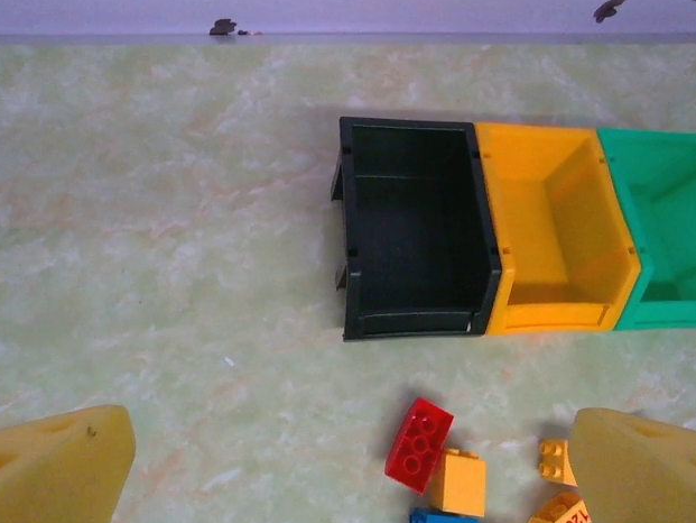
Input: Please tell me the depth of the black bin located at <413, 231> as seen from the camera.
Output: That's 0.428 m.
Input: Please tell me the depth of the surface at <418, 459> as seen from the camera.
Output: That's 0.335 m.
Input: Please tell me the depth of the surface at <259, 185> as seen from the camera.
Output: That's 0.424 m.
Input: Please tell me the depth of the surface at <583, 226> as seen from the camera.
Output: That's 0.412 m.
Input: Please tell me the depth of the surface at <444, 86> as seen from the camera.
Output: That's 0.504 m.
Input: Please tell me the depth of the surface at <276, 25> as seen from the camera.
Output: That's 0.507 m.
